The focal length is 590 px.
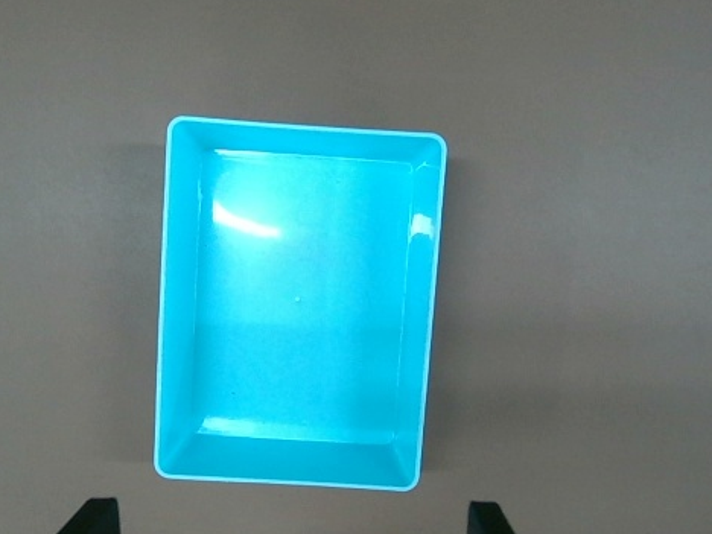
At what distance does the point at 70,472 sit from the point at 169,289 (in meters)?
0.25

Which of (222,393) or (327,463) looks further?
(222,393)

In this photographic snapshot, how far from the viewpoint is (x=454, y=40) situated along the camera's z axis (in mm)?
624

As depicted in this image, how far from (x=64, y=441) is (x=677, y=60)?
29.94 inches

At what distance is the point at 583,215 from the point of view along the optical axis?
63.8 centimetres

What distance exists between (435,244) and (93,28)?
15.98 inches

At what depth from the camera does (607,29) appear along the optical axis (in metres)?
0.64

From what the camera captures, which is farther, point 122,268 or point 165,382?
point 122,268

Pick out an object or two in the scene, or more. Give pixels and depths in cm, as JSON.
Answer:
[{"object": "straight-walled blue container", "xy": [168, 308], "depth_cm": 52.6}]

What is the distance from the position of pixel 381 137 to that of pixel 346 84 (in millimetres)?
117

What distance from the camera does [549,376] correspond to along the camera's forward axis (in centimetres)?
64.0

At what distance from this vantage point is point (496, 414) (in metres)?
0.64

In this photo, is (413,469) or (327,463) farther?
(327,463)

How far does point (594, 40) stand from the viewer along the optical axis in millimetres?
634

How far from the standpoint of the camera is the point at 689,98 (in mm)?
643

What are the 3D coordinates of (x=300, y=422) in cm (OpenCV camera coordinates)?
(-6.0, 16.7, 62.3)

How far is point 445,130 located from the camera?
625mm

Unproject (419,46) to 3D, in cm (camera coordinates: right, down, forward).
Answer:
(6.3, -22.4, 62.1)
